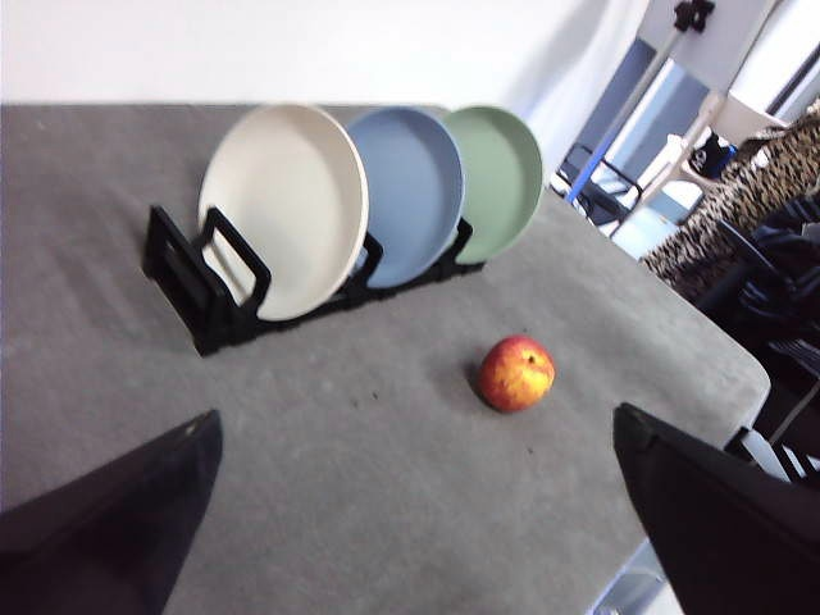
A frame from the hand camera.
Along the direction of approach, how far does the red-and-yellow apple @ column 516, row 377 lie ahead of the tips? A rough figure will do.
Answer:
39 centimeters
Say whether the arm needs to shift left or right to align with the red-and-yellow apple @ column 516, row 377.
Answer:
right
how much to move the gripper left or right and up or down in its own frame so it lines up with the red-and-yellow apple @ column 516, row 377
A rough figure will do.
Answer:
10 centimeters right and 19 centimeters down
